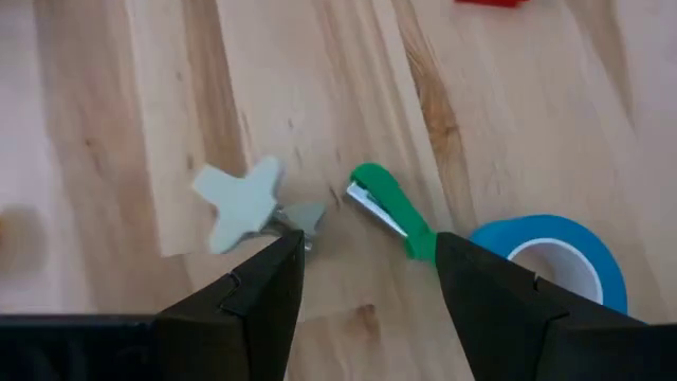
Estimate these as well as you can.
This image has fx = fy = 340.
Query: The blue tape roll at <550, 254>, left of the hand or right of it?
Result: Right, judging by the image.
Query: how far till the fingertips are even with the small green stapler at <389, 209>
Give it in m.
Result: About 0.044 m along the axis.
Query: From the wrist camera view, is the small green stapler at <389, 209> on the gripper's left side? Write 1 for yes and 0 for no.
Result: 0
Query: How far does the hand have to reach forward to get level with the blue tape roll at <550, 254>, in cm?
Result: Still 3.7 cm.
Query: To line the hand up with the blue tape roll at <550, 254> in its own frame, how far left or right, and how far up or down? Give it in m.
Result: Go 0.083 m to the right and 0.022 m down.
